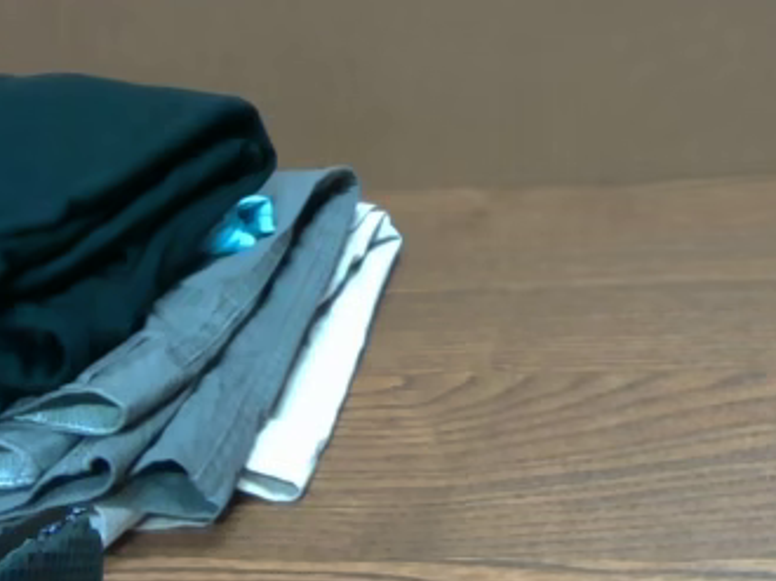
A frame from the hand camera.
Suppose the arm on whichever side of the frame is closer handles the dark fabric at x=8, y=201. Is that the left-side arm?
Answer:
yes
Suppose the picture is shown in a mirror. Does the dark fabric at x=8, y=201 then appear on the left?
Answer:
no
